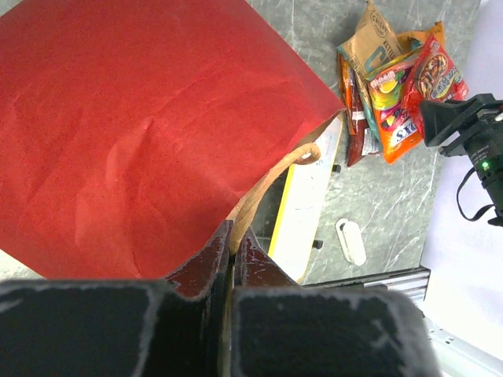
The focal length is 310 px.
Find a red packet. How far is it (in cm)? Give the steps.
Pixel: (435, 80)
Endpoints: (404, 107), (452, 62)
Size in the image = √((452 − 404)² + (107 − 62)²) = 66 px
Real size ≈ 9.7 cm
Depth = focal length × real size ÷ size in the image = 310 × 9.7 ÷ 66 = 45.6 cm
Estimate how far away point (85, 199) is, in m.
0.193
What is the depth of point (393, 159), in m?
0.552
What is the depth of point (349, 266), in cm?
68.1
